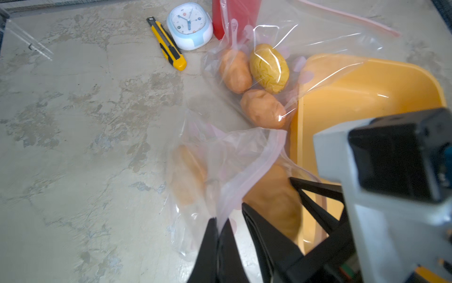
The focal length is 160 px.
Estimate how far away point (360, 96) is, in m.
0.35
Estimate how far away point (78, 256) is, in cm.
27.7
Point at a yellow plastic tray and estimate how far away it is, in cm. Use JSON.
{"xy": [386, 87], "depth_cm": 33.3}
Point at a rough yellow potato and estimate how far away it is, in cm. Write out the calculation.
Pixel: (269, 68)
Opposite edges: (253, 52), (285, 84)
Size in the image = √((285 − 253)² + (84 − 52)²) = 45 px
True size ≈ 8.1 cm
Distance = focal length × true size / size in the image = 160 × 8.1 / 45 = 28.8 cm
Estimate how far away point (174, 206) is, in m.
0.30
